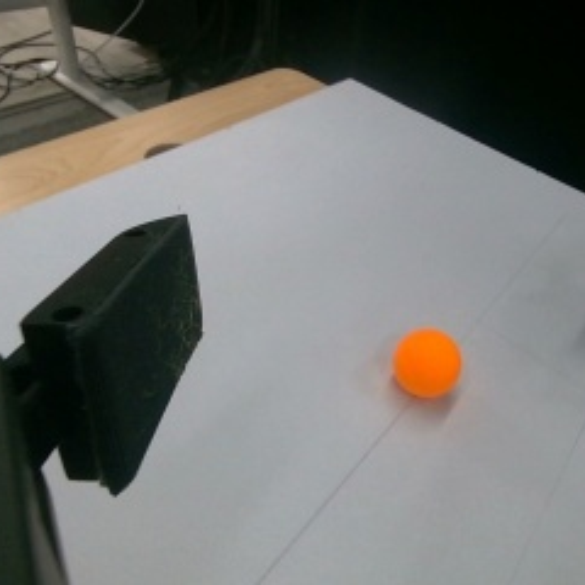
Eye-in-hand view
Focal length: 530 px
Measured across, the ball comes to 1.5 in.
